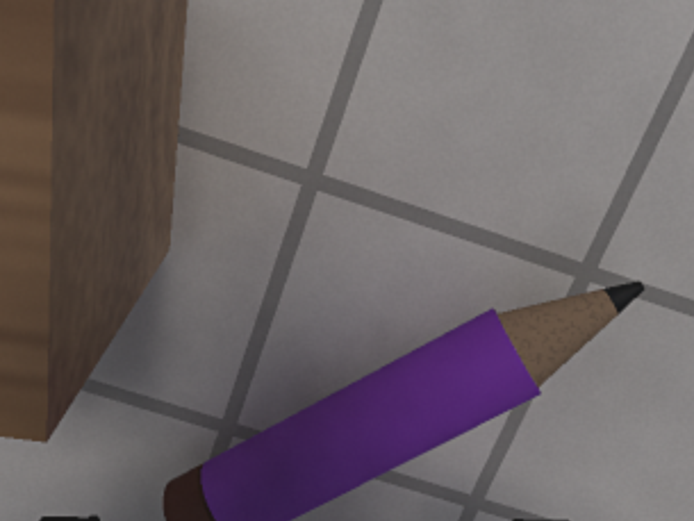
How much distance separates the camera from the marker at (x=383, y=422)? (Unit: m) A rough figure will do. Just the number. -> 0.15
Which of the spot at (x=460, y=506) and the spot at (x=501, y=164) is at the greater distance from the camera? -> spot at (x=460, y=506)
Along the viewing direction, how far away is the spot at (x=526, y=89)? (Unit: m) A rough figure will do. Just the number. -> 0.15
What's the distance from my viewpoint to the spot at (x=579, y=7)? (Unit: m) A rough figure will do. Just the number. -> 0.15
